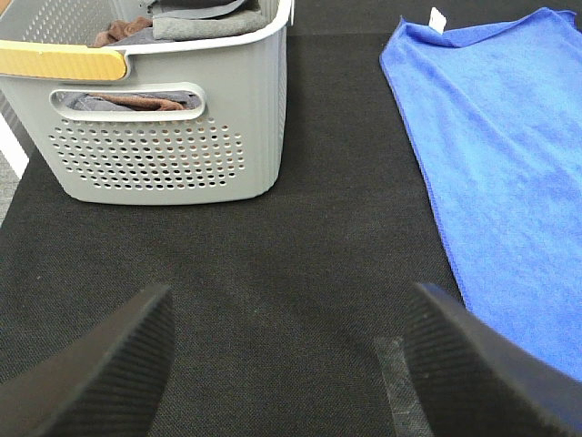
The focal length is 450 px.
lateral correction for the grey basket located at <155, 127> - Left by 0.113 m.
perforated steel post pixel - No perforated steel post in view.
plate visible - No.
